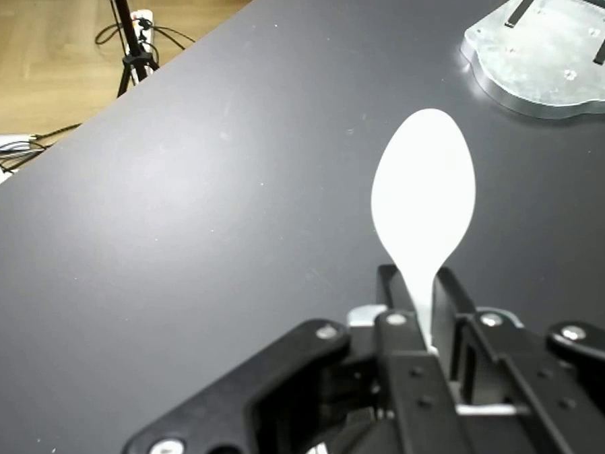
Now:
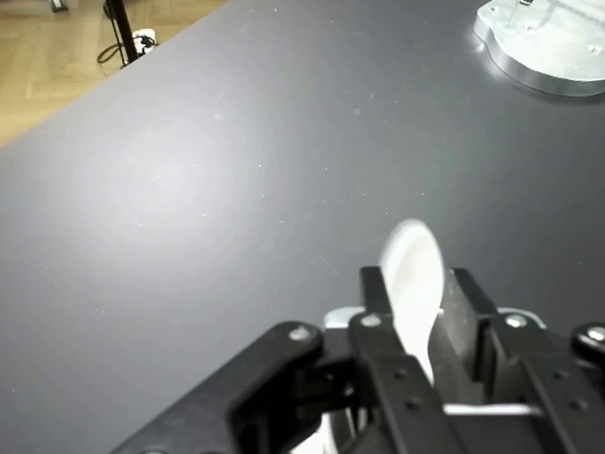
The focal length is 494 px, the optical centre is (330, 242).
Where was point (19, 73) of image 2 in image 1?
[17, 53]
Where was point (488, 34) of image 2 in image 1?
[473, 56]
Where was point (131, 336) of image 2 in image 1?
[151, 341]
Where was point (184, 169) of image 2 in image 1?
[193, 187]
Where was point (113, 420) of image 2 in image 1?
[139, 414]
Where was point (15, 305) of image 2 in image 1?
[50, 312]
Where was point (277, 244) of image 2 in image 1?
[277, 259]
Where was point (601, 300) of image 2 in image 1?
[557, 313]
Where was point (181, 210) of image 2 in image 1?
[192, 226]
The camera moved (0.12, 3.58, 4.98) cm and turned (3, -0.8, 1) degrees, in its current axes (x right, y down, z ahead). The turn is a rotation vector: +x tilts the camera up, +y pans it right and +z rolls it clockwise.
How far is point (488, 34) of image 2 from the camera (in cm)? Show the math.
Match in image 1: (473, 56)
Lens distortion: small
Corrected for the turn = (473, 56) rotated by (-3, 0.8, -1) degrees = (475, 82)
Parallax in y = 82 - 34 = 48 px
Pixels from centre = 82 - 242 = -160 px
Depth = (focal length × move down - pixels from centre × move ahead) / parallax = (494 × 3.58 - (-160) × 4.98) / 48 = (1768.52 - (-796.8)) / 48 = 2565.32 / 48 = 53.4 cm
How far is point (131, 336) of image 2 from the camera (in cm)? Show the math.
Match in image 1: (151, 341)
Lens distortion: small
Corrected for the turn = (151, 341) rotated by (-3, 0.8, -1) degrees = (159, 371)
Parallax in y = 371 - 336 = 35 px
Pixels from centre = 371 - 242 = 129 px
Depth = (focal length × move down - pixels from centre × move ahead) / parallax = (494 × 3.58 - 129 × 4.98) / 35 = (1768.52 - 642.42) / 35 = 1126.1 / 35 = 32.2 cm
